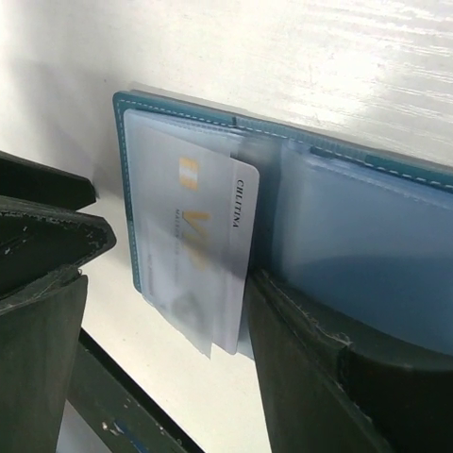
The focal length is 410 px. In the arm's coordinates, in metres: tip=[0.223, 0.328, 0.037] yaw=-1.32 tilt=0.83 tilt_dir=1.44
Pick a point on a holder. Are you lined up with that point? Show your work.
Holder: pixel (416, 245)
Where the gripper would land if it went straight down: (195, 255)
Offset right in the picture: about 0.069 m
Offset up in the picture: about 0.038 m
Picture right, in the arm's axes = (cos(yaw), sin(yaw)) = (cos(-1.32), sin(-1.32)) = (0.248, -0.969)
Picture up, in the arm's axes = (-sin(yaw), cos(yaw)) = (0.969, 0.248)
Move = offset right * picture right + offset up * picture up = 0.069 * (0.248, -0.969) + 0.038 * (0.969, 0.248) = (0.054, -0.057) m
New position = tip + move = (0.223, 0.328) + (0.054, -0.057) = (0.277, 0.271) m
Length of the move = sqrt(0.054^2 + (-0.057)^2) = 0.079 m
Lined up (within 0.02 m)? 0.079 >= 0.02, so no
